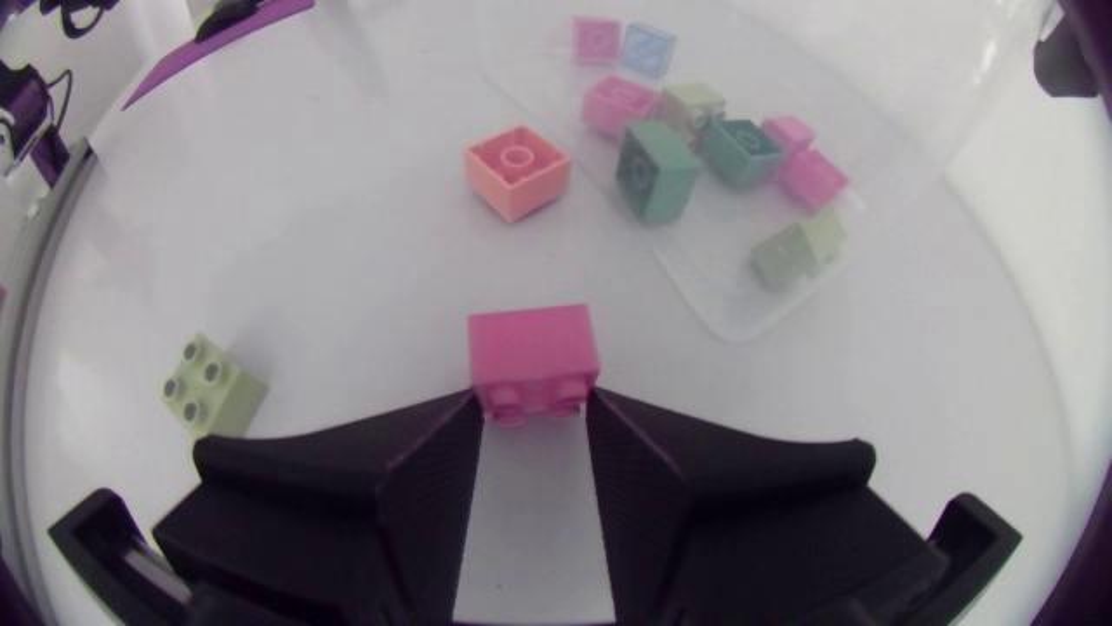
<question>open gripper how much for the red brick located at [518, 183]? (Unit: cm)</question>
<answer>3.7 centimeters</answer>
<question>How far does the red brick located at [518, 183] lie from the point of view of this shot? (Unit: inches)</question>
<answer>5.6 inches</answer>
